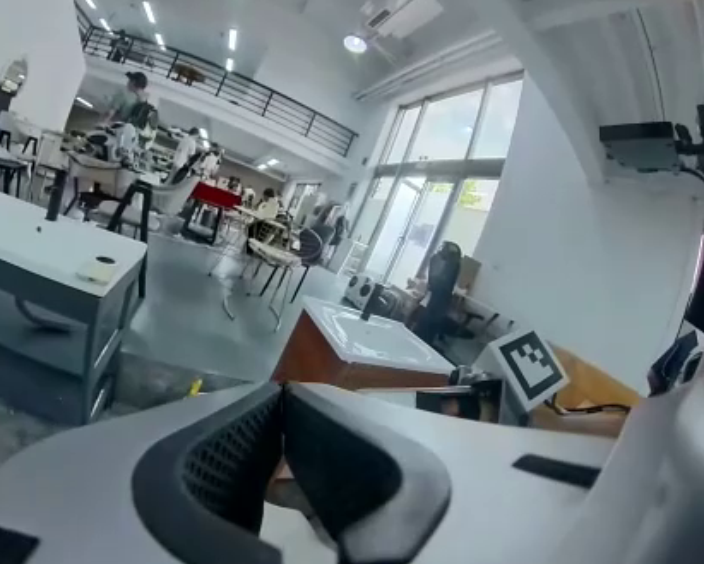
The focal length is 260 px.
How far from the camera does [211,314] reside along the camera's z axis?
1539mm

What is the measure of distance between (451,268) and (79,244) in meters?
2.987

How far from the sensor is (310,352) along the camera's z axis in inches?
38.89

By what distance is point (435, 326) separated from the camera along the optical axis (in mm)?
2930

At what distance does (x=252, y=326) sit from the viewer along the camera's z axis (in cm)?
172.6

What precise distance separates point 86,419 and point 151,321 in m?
0.731

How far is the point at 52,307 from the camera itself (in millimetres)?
351

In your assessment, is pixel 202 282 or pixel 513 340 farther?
pixel 202 282

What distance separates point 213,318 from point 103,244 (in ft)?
3.349

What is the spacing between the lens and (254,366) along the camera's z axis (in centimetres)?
129.7

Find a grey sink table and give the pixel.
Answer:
(28, 252)

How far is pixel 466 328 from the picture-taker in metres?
3.200

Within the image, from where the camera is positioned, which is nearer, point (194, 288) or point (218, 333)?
point (218, 333)

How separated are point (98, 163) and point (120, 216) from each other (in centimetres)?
78.5

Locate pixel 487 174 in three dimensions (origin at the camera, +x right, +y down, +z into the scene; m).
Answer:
(2.491, -1.840, 4.410)

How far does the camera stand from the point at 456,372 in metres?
0.288

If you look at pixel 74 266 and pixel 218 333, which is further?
pixel 218 333

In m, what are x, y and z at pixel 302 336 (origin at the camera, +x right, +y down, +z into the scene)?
(-0.200, 0.231, 1.066)

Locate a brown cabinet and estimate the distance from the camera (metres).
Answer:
(338, 369), 0.847 metres
